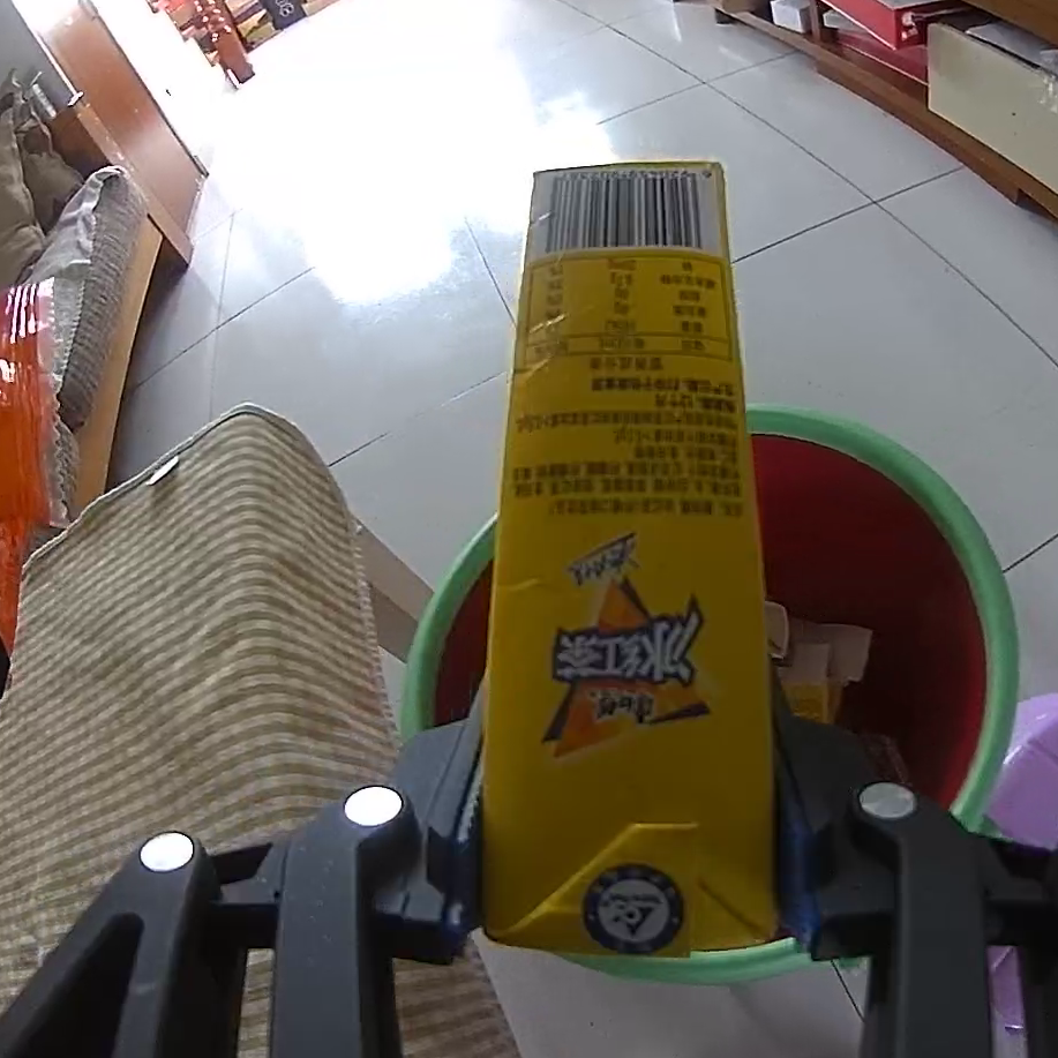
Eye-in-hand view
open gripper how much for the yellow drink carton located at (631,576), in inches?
roughly 1.4 inches
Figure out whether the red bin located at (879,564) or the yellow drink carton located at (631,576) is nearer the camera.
Pretty sure it's the yellow drink carton.
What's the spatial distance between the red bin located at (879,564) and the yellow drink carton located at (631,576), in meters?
Best guess: 0.265 meters.
